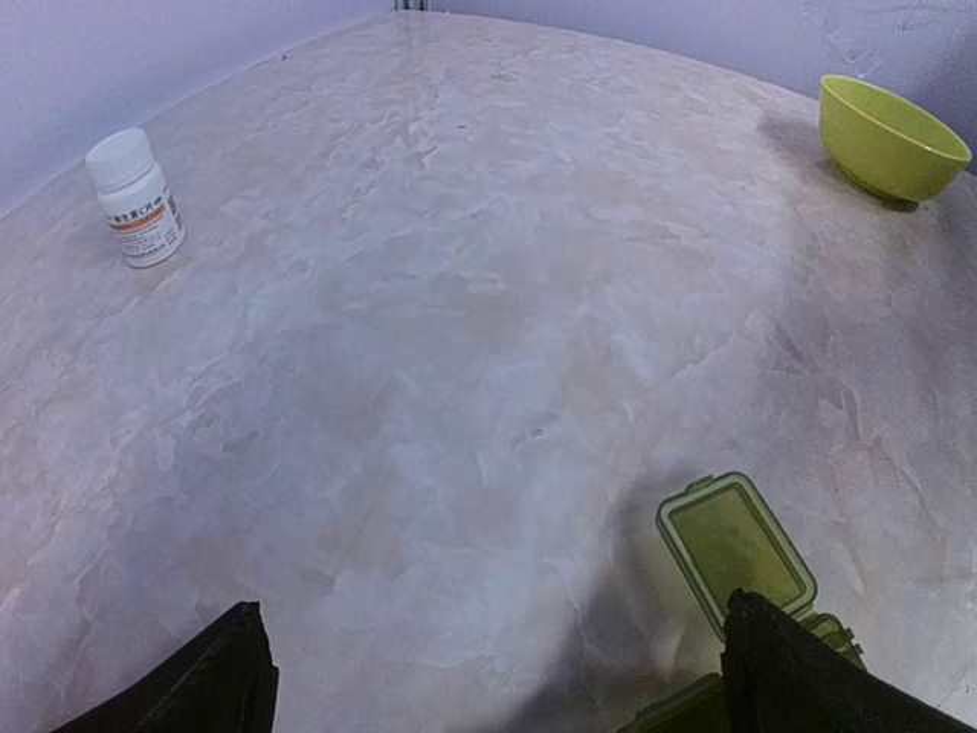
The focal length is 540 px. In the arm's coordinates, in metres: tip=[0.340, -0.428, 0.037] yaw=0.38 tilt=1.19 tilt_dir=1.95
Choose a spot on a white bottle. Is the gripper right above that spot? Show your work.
White bottle: at (144, 220)
Going straight down, the gripper lands at: (496, 661)
Gap right in the image ≈ -0.149 m
Gap up in the image ≈ 0.154 m
Image right, in the arm's axes = (cos(yaw), sin(yaw)) = (cos(0.38), sin(0.38)) = (0.929, 0.371)
Image up, in the arm's axes = (-sin(yaw), cos(yaw)) = (-0.371, 0.929)
Move = gap right × image right + gap up × image up = -0.149 × (0.929, 0.371) + 0.154 × (-0.371, 0.929) = (-0.196, 0.088) m
Target = tip + move = (0.340, -0.428) + (-0.196, 0.088) = (0.144, -0.340) m
Distance to move = √((-0.196)² + 0.088²) = 0.215 m
Lined up (within 0.02 m)? 0.215 ≥ 0.02, so no
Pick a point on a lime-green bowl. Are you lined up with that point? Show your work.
Lime-green bowl: at (890, 145)
Going straight down, the gripper lands at: (496, 661)
Gap right in the image ≈ 0.226 m
Gap up in the image ≈ 0.216 m
Image right, in the arm's axes = (cos(yaw), sin(yaw)) = (cos(0.38), sin(0.38)) = (0.929, 0.371)
Image up, in the arm's axes = (-sin(yaw), cos(yaw)) = (-0.371, 0.929)
Move = gap right × image right + gap up × image up = 0.226 × (0.929, 0.371) + 0.216 × (-0.371, 0.929) = (0.130, 0.285) m
Target = tip + move = (0.340, -0.428) + (0.130, 0.285) = (0.470, -0.143) m
Distance to move = √(0.130² + 0.285²) = 0.313 m
Lined up (within 0.02 m)? 0.313 ≥ 0.02, so no
